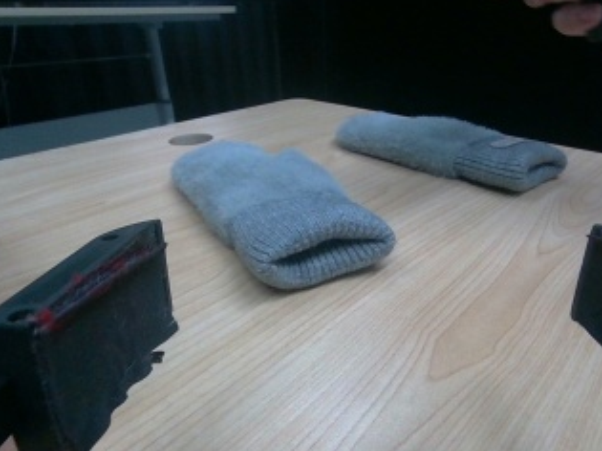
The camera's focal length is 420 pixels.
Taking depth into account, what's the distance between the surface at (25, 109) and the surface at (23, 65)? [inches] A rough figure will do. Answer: About 6 inches apart.
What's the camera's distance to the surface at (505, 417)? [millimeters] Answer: I'd say 146 millimeters.
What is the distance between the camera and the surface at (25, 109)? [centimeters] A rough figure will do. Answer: I'd say 146 centimeters.
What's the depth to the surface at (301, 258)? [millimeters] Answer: I'd say 220 millimeters.
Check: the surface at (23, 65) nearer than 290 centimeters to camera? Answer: Yes.
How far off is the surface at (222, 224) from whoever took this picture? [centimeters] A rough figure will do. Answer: Maybe 25 centimeters.
